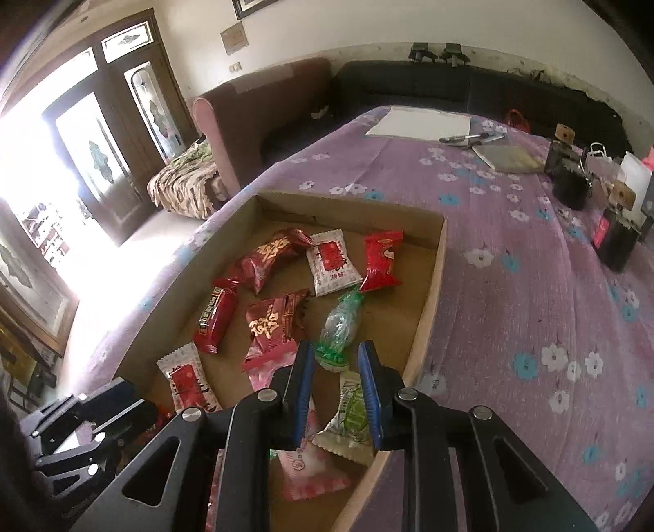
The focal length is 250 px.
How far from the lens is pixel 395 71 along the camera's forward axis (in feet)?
3.327

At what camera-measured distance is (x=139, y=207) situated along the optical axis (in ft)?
7.080

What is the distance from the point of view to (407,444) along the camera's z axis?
6.2 centimetres

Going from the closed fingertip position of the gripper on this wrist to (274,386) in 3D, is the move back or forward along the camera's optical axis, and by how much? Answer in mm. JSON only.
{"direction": "back", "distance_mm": 43}

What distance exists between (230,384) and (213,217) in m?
0.235

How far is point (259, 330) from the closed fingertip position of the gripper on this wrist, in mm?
63

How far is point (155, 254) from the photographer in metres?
1.696

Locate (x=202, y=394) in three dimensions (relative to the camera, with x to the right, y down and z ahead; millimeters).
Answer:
(-95, 82, 152)

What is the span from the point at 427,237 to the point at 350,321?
10.7 centimetres

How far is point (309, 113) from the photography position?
1.302 meters

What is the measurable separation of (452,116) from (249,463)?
0.623 m

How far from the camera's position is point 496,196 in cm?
25.0

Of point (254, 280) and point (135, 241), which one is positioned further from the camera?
point (135, 241)

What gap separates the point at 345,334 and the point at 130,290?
6.808 ft

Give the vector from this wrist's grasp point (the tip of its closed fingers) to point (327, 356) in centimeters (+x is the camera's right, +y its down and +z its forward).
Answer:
(-0.5, 1.1, 2.6)

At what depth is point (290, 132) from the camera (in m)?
1.197

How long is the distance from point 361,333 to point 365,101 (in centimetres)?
150.2

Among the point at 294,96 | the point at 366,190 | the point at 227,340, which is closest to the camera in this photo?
the point at 227,340

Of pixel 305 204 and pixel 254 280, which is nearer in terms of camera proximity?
pixel 254 280

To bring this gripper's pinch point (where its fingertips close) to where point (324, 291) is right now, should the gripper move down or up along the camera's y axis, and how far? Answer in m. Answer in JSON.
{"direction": "up", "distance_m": 0.029}

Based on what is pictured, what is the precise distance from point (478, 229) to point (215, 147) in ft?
4.311

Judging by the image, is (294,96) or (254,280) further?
(294,96)

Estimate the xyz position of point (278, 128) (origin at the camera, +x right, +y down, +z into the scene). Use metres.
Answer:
(-0.311, -0.863, 1.212)

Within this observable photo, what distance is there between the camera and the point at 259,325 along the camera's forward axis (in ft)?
0.550

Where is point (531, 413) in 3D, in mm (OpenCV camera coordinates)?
(135, 90, 114)

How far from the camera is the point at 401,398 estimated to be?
75 mm

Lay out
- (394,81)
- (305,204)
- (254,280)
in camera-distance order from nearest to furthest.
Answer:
1. (254,280)
2. (305,204)
3. (394,81)
